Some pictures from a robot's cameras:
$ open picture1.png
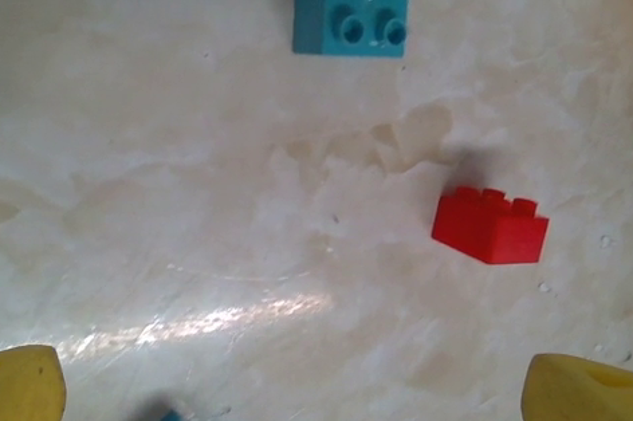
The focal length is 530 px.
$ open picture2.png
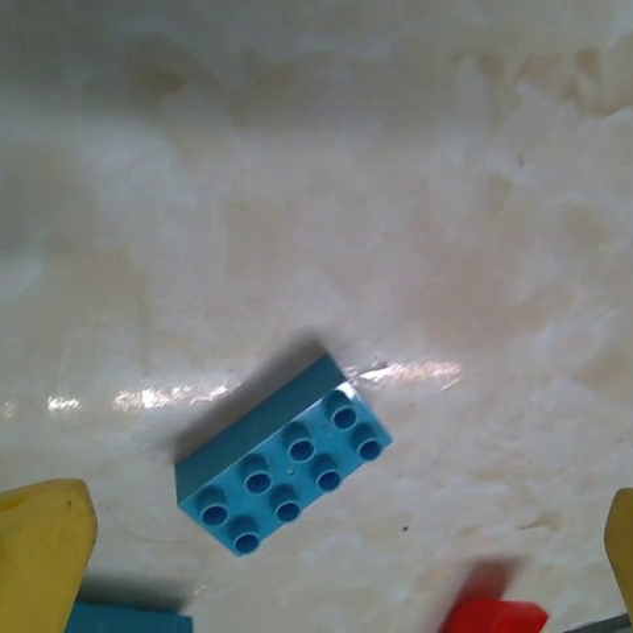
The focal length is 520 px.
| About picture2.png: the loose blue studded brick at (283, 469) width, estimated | 3.6 cm |
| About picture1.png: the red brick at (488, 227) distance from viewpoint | 20.2 cm |
